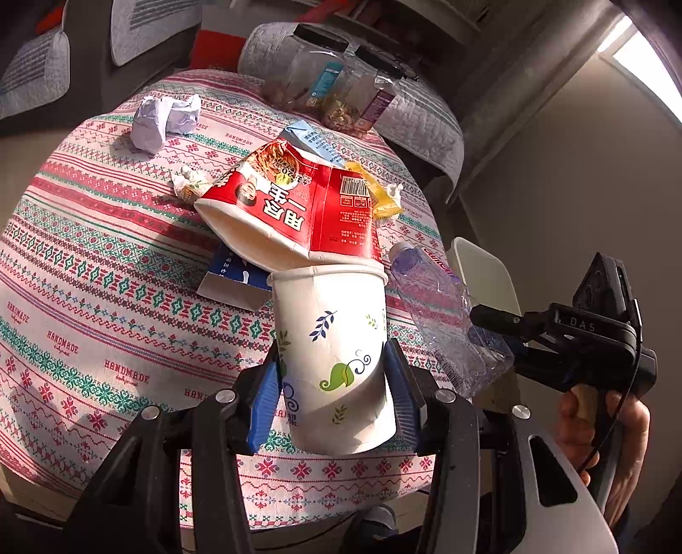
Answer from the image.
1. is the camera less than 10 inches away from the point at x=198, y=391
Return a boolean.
True
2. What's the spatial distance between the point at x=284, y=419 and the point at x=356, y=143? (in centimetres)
42.8 centimetres
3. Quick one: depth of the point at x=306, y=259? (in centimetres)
18.1 centimetres
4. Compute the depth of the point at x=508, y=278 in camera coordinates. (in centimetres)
48.9 centimetres
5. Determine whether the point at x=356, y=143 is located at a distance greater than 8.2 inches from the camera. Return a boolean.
True
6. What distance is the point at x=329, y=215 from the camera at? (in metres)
0.202 metres
